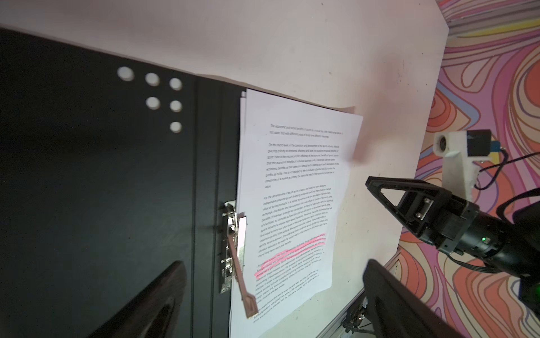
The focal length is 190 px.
Q: Of the spot at pixel x=162, y=98 and the spot at pixel x=264, y=14, which one is farther from the camera?
A: spot at pixel x=264, y=14
Q: quick q: the spot at pixel x=142, y=303 under 0.1 m from the cam? Answer yes or no.
A: yes
Q: In this picture, how far from the camera is the spot at pixel x=351, y=112, in m? Number only.
A: 0.305
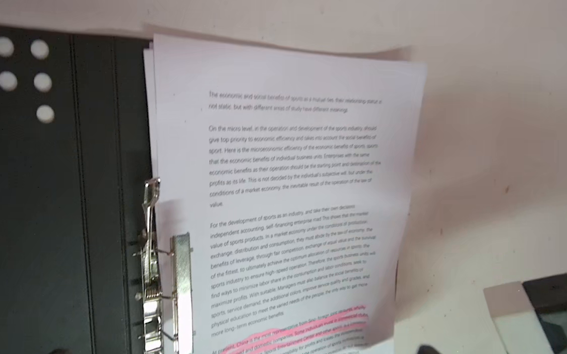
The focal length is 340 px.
Q: Of the spot at pixel x=195, y=128 and the spot at pixel x=367, y=121, which one is farther from the camera?
A: spot at pixel x=367, y=121
Q: quick q: the spot at pixel x=80, y=45 under 0.1 m from the cam? Answer yes or no.
A: no
Q: In this picture, how far from the camera is the spot at pixel x=160, y=99, in m? Number only.
A: 0.186
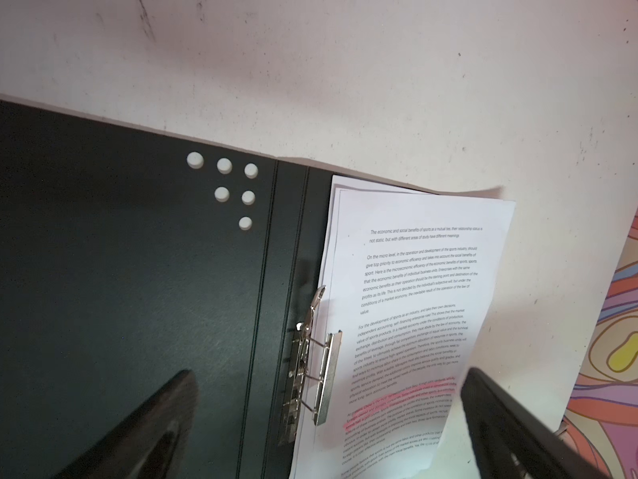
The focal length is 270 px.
Q: Of the spot at pixel x=520, y=322 and the spot at pixel x=631, y=291, which one is farther from the camera?
A: spot at pixel x=631, y=291
Q: quick q: the spot at pixel x=416, y=277 under 0.1 m from the cam? Answer yes or no.
A: no
Q: In this picture, how far from the camera is the spot at pixel x=286, y=274, in m? Number only.
A: 0.185
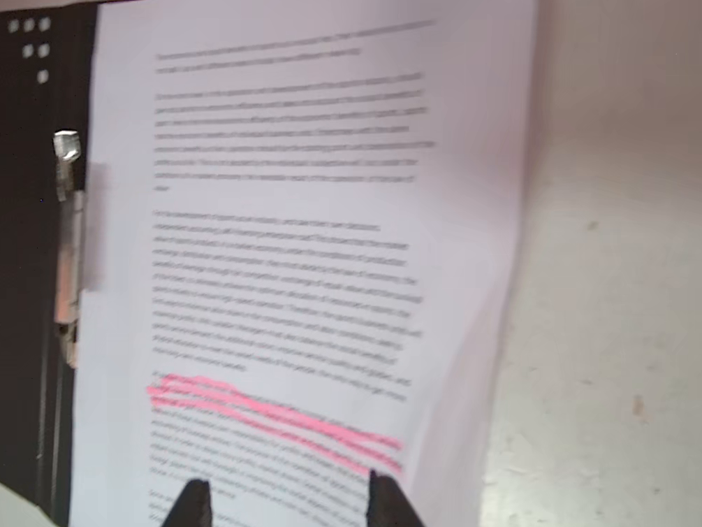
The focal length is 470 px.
Q: Of the spot at pixel x=40, y=84 and the spot at pixel x=359, y=108, which one is farther from the camera?
A: spot at pixel x=40, y=84
Q: quick q: the spot at pixel x=282, y=52 under 0.45 m from the cam? Answer yes or no.
A: yes
Q: In this picture, how far from the camera is the spot at pixel x=93, y=386, in m? Number only.
A: 0.273
